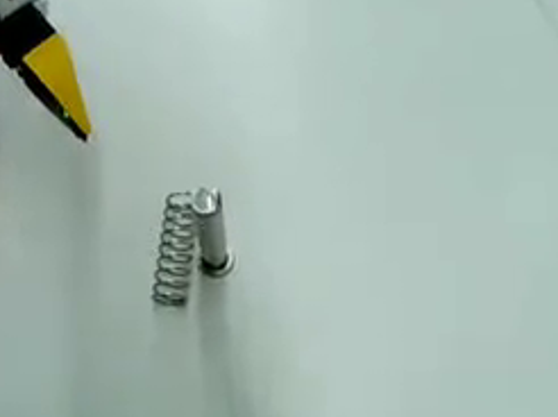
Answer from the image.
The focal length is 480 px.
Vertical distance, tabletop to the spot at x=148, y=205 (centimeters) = 0.0
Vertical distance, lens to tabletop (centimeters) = 20.5
